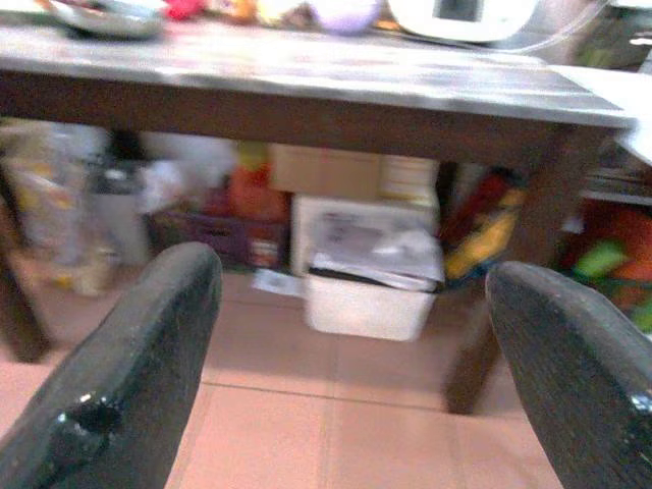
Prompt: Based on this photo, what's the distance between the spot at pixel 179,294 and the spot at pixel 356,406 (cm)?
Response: My estimate is 94.3cm.

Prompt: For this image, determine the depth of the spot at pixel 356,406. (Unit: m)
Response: Somewhere near 0.942m.

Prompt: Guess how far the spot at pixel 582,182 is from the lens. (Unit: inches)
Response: About 22.4in from the camera.

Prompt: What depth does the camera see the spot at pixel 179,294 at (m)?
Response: Somewhere near 0.074m.

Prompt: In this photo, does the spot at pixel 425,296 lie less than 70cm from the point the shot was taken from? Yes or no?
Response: no

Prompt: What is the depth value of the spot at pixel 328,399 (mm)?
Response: Roughly 951mm from the viewpoint.

